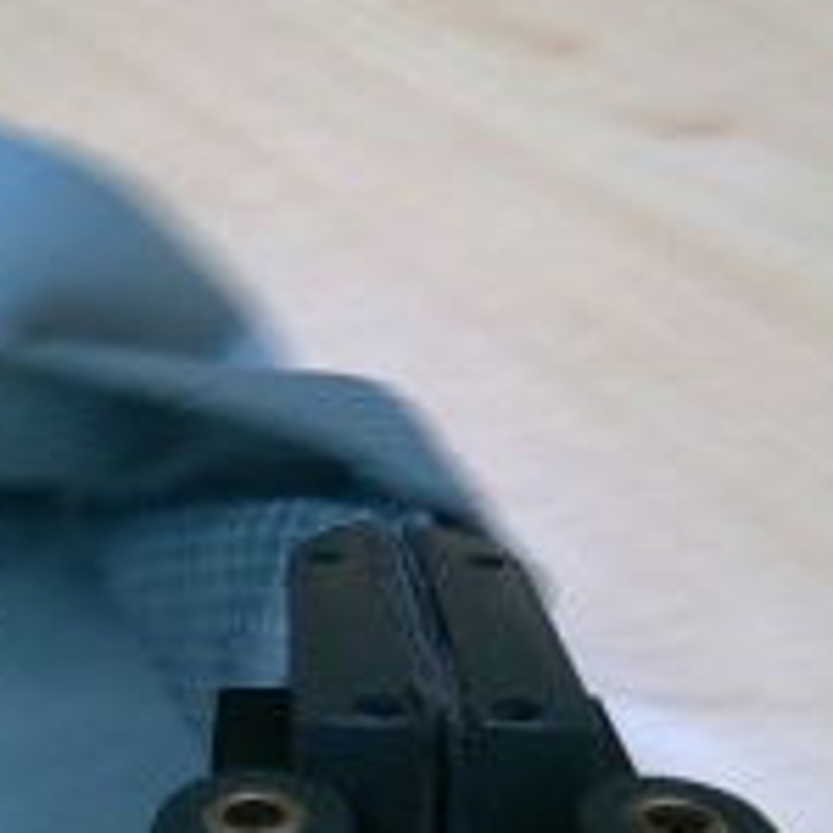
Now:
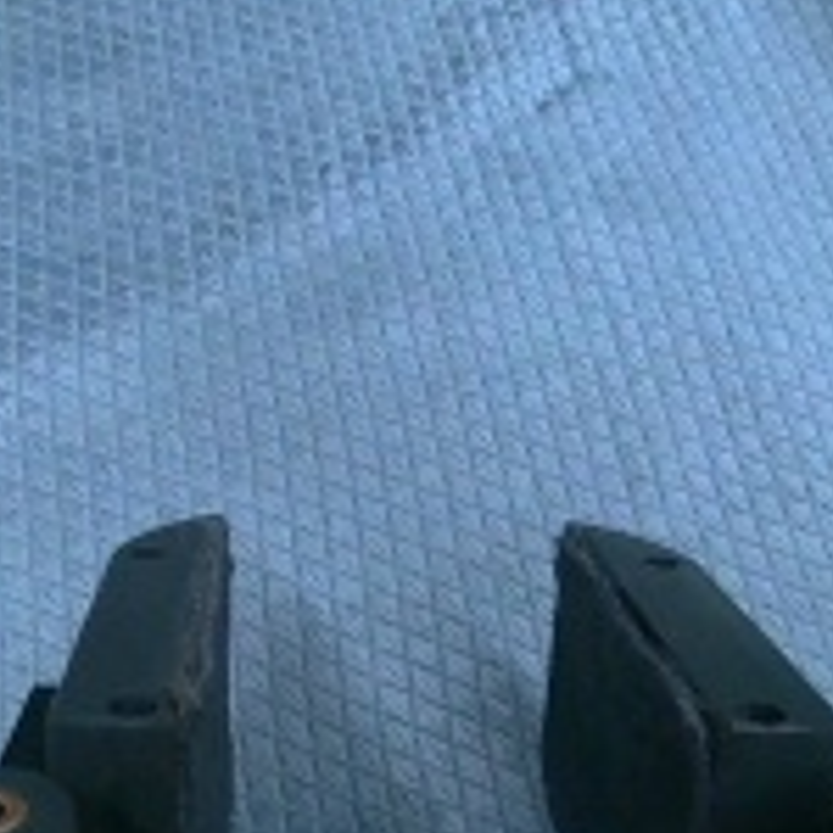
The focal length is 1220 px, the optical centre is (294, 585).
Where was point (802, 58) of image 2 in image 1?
hidden
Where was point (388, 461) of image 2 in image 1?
out of view
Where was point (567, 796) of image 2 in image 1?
on the gripper
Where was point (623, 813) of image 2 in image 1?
on the gripper
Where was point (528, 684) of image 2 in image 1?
out of view
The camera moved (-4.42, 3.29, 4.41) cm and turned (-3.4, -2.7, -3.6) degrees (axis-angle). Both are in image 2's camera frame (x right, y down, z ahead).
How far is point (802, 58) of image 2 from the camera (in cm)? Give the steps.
Match in image 1: hidden, so can't triangulate
Estimated depth ≈ 14.8 cm
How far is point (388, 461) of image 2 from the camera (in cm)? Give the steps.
Match in image 1: out of view, so can't triangulate
Estimated depth ≈ 12.4 cm
